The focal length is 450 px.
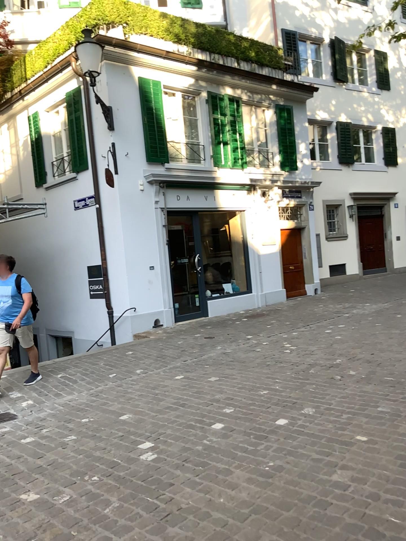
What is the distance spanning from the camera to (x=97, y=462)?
3152 millimetres

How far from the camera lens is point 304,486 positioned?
253 cm

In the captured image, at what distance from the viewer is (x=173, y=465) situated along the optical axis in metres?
3.00

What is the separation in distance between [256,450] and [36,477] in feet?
4.86

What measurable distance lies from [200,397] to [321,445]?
173 cm

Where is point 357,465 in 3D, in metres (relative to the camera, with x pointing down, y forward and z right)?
(1.20, 2.71, 0.93)

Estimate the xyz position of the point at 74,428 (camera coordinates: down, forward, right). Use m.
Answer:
(1.45, 3.97, -1.13)

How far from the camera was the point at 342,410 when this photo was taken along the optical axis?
144 inches

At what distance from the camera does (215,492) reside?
2576 mm

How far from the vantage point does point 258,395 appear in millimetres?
4340

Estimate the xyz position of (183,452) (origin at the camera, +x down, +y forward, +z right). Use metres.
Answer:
(1.33, 3.19, -0.13)

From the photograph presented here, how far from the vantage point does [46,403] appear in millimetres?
4996

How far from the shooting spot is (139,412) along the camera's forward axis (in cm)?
428

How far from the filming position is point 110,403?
4.71 m

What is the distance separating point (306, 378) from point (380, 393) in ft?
2.91
